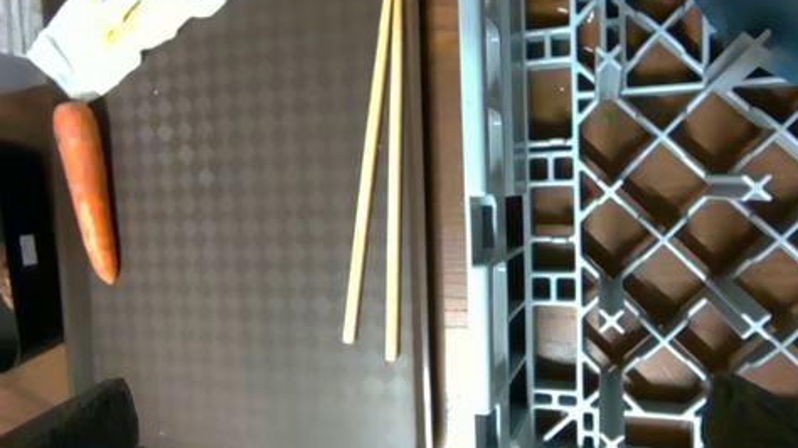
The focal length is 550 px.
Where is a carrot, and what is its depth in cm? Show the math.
Location: (85, 211)
Opposite edges: (71, 101), (107, 283)
Size in pixels = √((107 - 71)² + (283 - 101)²) = 186 px
Actual size ≈ 13.7 cm
Distance = focal length · actual size / size in pixels = 550 · 13.7 / 186 = 40.5 cm
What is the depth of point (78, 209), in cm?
40.4
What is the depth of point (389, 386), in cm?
35.5
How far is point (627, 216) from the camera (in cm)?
30.3
